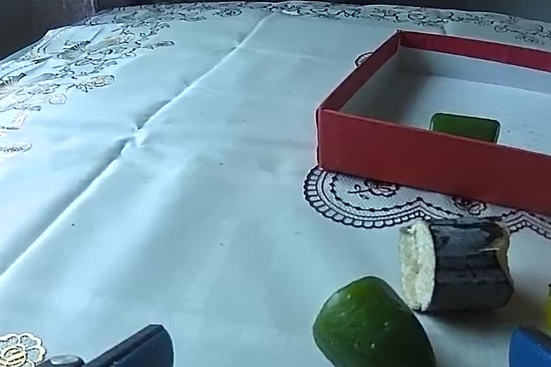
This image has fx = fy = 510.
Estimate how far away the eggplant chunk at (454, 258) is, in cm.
18.4
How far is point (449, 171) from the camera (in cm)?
24.8
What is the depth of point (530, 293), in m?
0.20
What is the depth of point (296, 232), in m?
0.23
